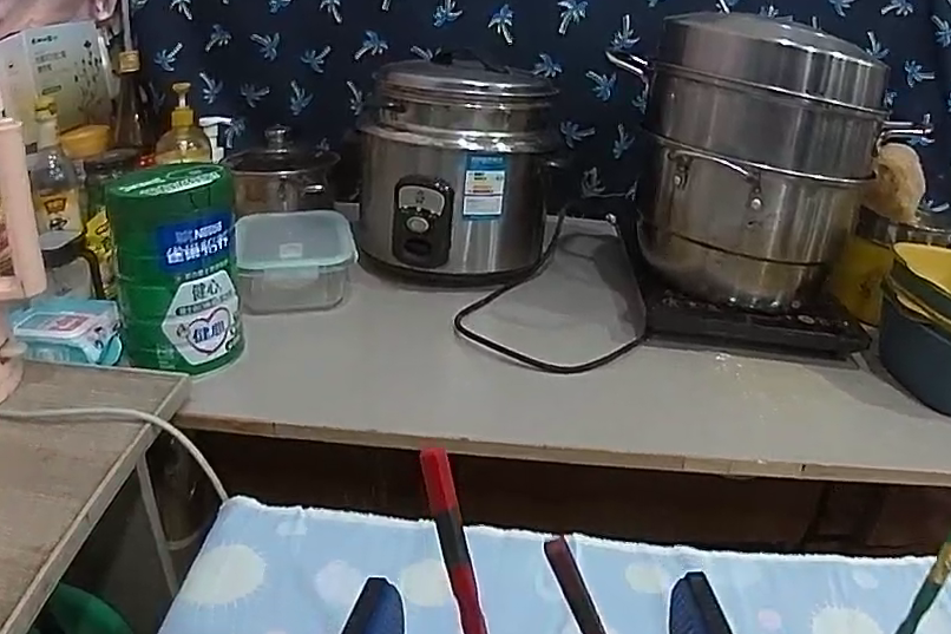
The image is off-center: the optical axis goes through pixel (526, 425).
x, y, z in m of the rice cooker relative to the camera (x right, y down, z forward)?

[-0.090, -0.250, 0.805]

